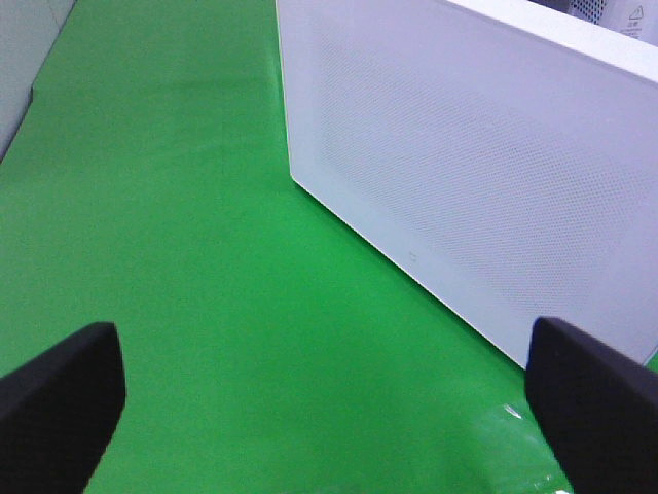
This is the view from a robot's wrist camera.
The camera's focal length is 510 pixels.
From the lens, pixel [136, 193] is about 55.2 centimetres away.
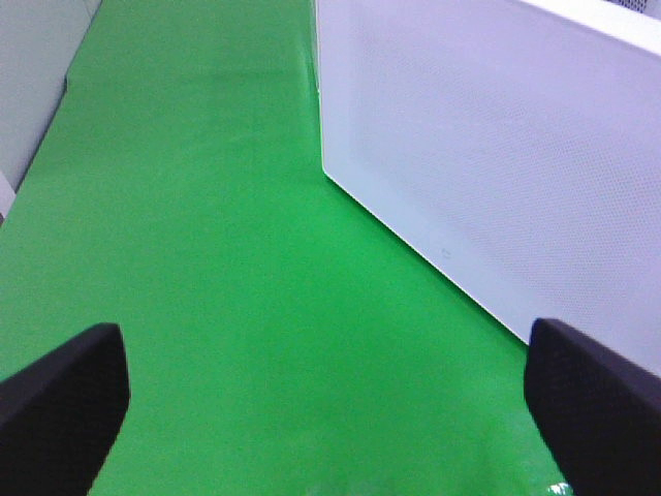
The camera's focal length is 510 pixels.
From the lens, pixel [237, 386] is about 40.7 centimetres away.
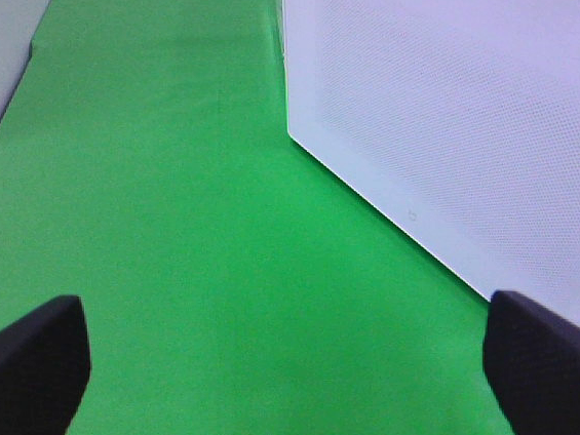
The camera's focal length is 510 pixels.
From the lens, pixel [88, 237] is about 48.6 centimetres away.
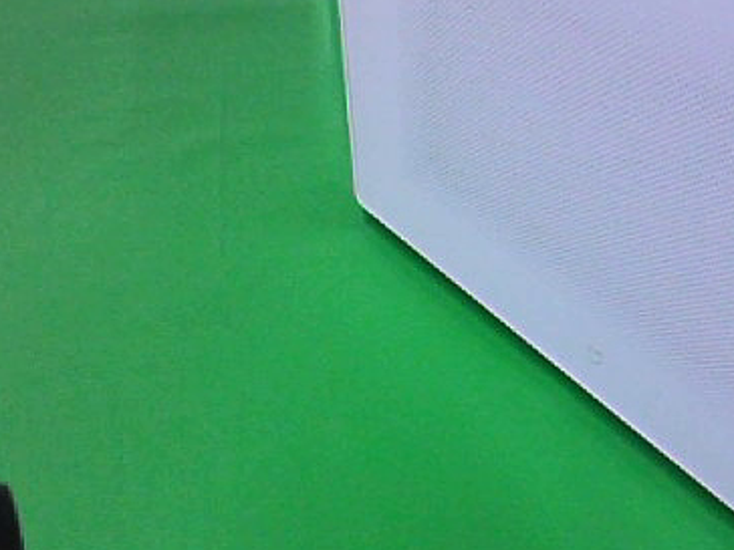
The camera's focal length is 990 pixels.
From the lens, pixel [708, 204] is about 32.9 centimetres away.
